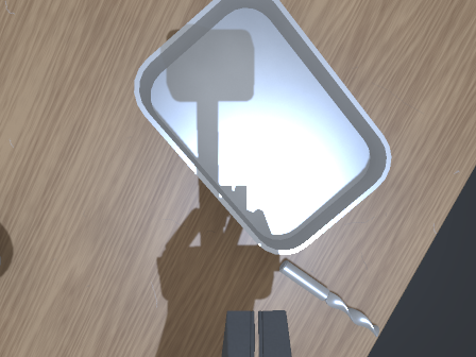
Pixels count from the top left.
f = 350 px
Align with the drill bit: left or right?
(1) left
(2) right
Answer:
(2) right
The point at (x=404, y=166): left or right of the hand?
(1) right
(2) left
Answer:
(1) right
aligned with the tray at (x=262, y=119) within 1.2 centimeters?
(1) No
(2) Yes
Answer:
(1) No
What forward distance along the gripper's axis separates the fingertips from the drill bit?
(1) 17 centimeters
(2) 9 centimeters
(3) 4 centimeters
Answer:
(2) 9 centimeters
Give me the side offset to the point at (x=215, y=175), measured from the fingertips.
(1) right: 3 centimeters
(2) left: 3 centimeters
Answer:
(2) left: 3 centimeters
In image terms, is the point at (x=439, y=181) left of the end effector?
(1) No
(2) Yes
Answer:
(1) No
